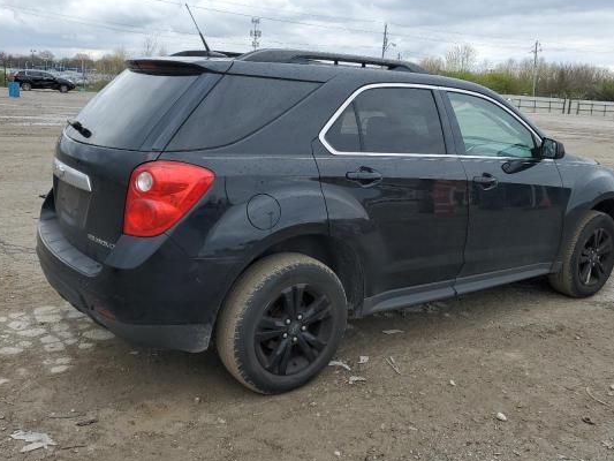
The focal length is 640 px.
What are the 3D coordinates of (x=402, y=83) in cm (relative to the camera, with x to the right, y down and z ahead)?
(59, -90, 389)

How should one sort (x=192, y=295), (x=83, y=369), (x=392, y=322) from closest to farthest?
(x=192, y=295), (x=83, y=369), (x=392, y=322)

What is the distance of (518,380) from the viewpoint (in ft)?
12.1

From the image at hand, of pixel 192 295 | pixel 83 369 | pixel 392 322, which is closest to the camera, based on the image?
pixel 192 295

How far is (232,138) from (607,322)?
3192mm

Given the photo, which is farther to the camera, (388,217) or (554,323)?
(554,323)

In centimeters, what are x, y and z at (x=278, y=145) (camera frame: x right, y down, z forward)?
(-15, -44, 328)

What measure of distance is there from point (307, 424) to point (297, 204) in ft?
3.59

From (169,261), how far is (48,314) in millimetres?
1815

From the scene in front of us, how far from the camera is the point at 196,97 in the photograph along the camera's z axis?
315cm

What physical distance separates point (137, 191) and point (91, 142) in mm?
602

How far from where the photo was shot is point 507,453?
298 centimetres

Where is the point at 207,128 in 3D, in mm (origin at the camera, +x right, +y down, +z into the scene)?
(-484, -499, 3117)

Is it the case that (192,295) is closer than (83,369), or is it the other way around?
(192,295)

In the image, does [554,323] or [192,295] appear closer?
[192,295]

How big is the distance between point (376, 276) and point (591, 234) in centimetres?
227

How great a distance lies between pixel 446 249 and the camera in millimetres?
3987

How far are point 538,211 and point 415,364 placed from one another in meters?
1.53

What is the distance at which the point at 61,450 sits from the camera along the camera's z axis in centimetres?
288

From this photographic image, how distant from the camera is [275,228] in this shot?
3.17 meters

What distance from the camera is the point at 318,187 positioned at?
3.34 m

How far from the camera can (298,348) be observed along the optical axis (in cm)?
345

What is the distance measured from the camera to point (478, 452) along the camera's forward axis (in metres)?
2.98
